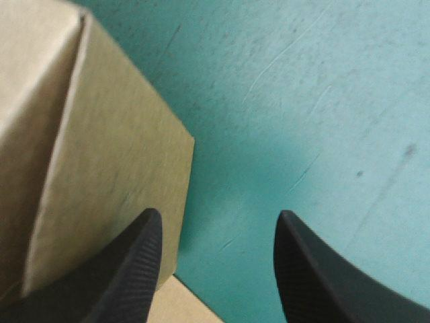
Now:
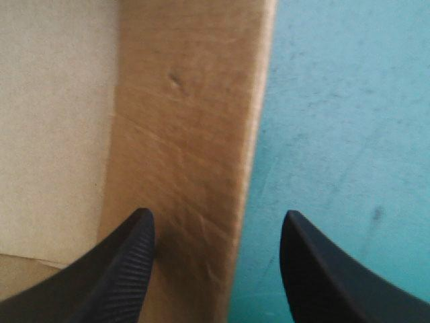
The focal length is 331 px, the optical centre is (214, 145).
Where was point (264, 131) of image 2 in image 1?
[323, 62]
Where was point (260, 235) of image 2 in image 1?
[302, 148]
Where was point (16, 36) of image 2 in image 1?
out of view
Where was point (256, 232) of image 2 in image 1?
[300, 145]
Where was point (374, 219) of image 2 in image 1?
[406, 154]
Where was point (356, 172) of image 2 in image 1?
[397, 110]
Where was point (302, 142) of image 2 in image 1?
[354, 77]
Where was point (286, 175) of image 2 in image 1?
[335, 101]
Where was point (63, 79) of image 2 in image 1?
out of view
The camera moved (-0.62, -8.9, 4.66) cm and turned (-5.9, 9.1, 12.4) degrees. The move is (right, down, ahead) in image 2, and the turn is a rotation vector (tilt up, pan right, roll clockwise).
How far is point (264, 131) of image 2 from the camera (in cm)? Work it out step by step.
Match in image 1: (323, 62)
Lens distortion: small
Corrected for the turn = (323, 62) rotated by (5.9, -9.1, -12.4) degrees = (247, 12)
Shift in y = 12 - 131 = -119 px
Pixels from centre = 12 - 145 = -133 px
Depth = (focal length · move down - pixels from centre · move ahead) / shift = (331 · (-8.9) - (-133) · 4.66) / (-119) = (-2945.9 - (-619.78)) / (-119) = -2326.12 / (-119) = 19.5 cm
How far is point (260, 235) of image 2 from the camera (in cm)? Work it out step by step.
Match in image 1: (302, 148)
Lens distortion: small
Corrected for the turn = (302, 148) rotated by (5.9, -9.1, -12.4) degrees = (243, 101)
Shift in y = 101 - 235 = -134 px
Pixels from centre = 101 - 145 = -44 px
Depth = (focal length · move down - pixels from centre · move ahead) / shift = (331 · (-8.9) - (-44) · 4.66) / (-134) = (-2945.9 - (-205.04)) / (-134) = -2740.86 / (-134) = 20.5 cm
